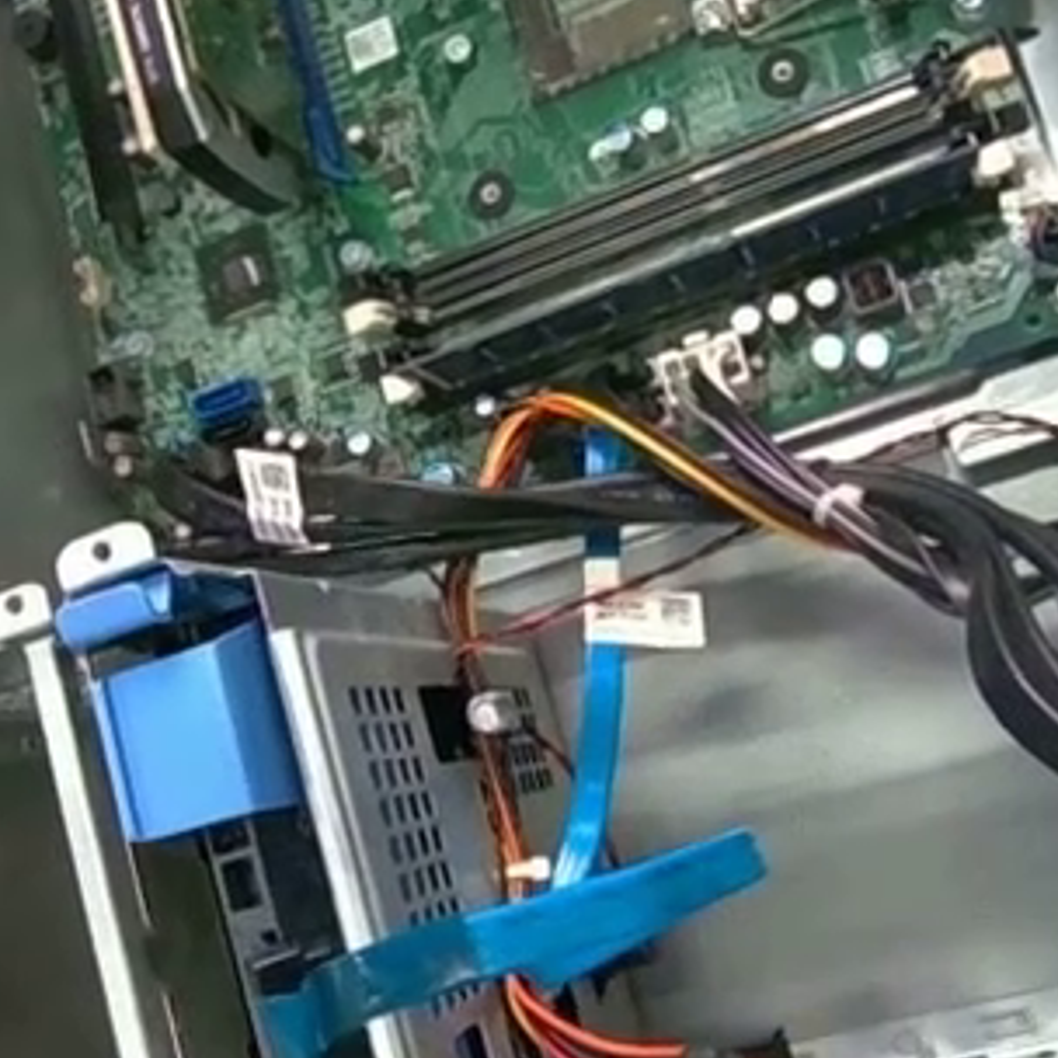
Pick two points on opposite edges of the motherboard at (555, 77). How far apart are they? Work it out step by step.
Real size: about 25.7 cm
Opposite edges: (54, 154), (1020, 7)
Size in pixels = sqrt((1020 - 54)^2 + (154 - 7)^2) = 977 px
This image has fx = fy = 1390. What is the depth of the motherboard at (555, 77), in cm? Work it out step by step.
Depth = focal length * real size / size in pixels = 1390 * 25.7 / 977 = 36.6 cm
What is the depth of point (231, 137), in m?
0.31
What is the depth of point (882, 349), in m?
0.31
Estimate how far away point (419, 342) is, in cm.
34.3
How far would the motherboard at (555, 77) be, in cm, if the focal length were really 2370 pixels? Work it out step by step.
Depth = focal length * real size / size in pixels = 2370 * 25.7 / 977 = 62.3 cm
